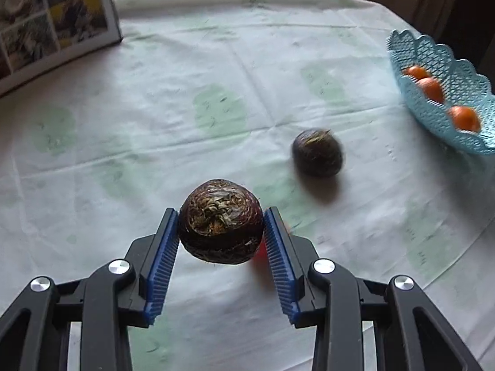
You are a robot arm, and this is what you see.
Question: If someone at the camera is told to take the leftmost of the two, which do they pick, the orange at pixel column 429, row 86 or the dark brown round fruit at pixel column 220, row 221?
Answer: the dark brown round fruit

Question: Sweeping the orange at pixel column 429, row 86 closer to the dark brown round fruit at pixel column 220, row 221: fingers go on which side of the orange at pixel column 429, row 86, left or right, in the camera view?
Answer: right

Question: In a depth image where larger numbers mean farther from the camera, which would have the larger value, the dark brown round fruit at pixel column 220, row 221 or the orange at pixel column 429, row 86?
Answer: the orange

